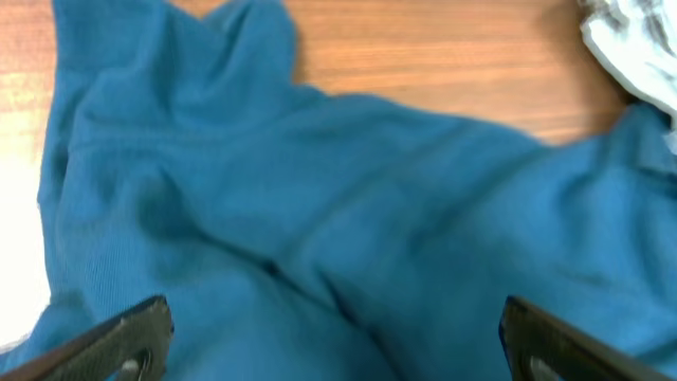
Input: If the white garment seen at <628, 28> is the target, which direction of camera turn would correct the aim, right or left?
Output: right
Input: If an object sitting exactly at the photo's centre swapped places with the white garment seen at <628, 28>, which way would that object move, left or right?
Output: right
